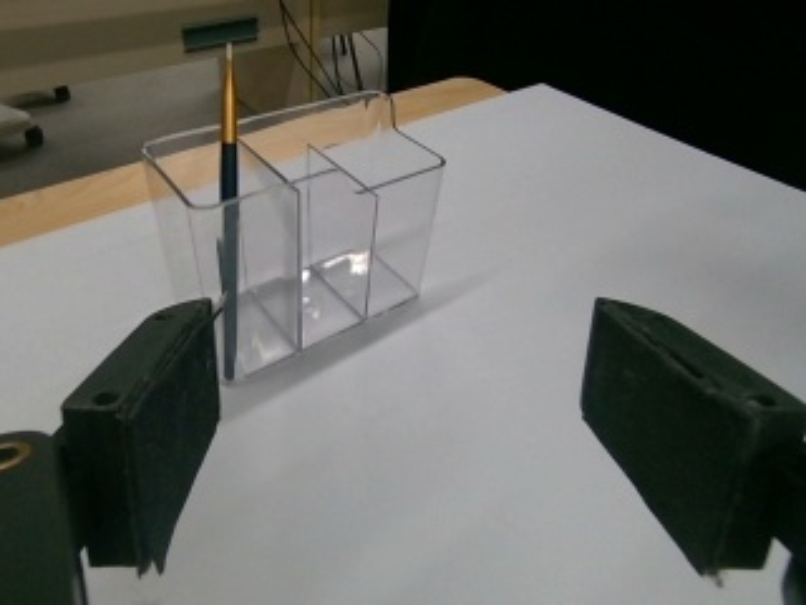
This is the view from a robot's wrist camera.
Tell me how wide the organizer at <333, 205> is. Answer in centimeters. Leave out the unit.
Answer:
13.1
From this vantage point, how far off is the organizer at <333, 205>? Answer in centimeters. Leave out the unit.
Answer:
23.0
